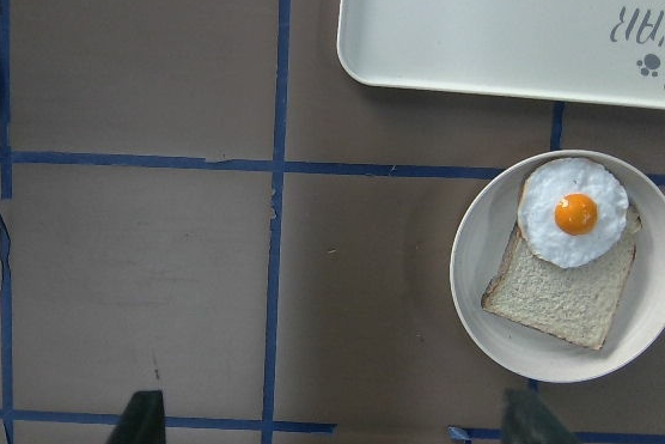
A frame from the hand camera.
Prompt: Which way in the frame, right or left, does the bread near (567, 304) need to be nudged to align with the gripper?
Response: left

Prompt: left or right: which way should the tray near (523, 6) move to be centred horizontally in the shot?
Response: left

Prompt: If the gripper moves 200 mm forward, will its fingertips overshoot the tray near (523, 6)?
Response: no

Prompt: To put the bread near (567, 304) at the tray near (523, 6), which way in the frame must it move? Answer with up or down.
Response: up

